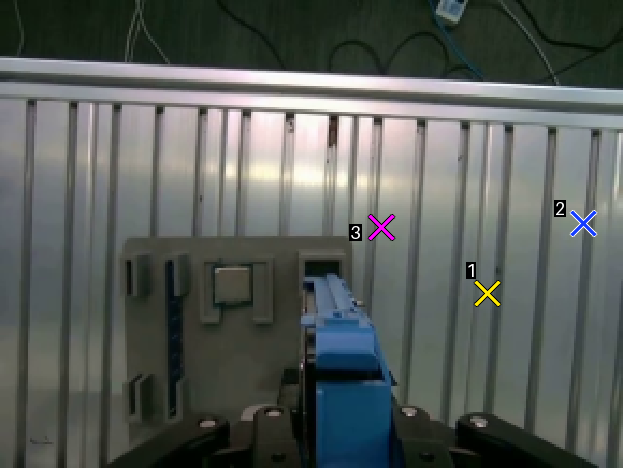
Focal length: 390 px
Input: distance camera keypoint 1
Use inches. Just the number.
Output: 14.0
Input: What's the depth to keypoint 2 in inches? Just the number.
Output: 13.9
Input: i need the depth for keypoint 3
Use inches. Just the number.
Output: 14.0
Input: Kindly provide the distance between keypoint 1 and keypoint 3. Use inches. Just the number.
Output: 4.6
